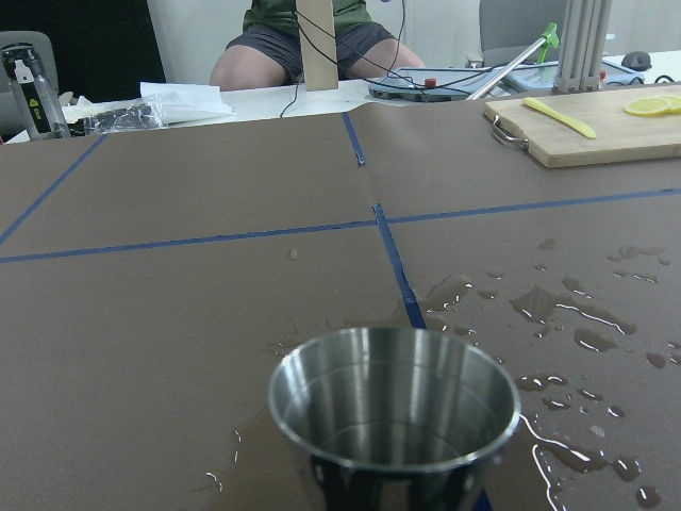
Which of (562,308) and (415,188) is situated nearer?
(562,308)

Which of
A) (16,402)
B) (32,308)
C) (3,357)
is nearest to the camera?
(16,402)

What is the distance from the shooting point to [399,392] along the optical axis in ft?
0.84

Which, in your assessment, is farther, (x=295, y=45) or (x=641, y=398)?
(x=295, y=45)

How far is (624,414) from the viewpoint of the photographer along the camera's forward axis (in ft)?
0.94

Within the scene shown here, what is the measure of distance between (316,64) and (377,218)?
0.98 metres

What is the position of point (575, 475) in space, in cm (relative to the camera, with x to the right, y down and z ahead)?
(12.1, 11.2, 25.5)

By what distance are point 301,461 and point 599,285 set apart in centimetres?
29.9

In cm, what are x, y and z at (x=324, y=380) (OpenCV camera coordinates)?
(-0.9, 6.2, 25.2)

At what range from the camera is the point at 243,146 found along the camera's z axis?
72.7 centimetres

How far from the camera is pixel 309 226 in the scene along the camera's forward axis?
1.659ft

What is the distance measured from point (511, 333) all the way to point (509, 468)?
110mm

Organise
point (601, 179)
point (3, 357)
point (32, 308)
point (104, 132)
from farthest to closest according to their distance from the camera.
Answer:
point (104, 132), point (601, 179), point (32, 308), point (3, 357)

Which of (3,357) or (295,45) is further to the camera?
(295,45)

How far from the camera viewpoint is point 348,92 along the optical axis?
4.443ft

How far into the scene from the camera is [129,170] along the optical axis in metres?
0.67

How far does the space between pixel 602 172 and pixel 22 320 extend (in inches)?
23.53

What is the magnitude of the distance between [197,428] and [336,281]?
0.549 feet

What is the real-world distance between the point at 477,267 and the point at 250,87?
48.82 inches

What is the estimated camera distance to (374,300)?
0.39 m

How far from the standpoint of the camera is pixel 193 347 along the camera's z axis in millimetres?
360

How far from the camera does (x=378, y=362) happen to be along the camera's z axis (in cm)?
25.9

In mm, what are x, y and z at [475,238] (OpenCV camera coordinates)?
(125, -18, 461)
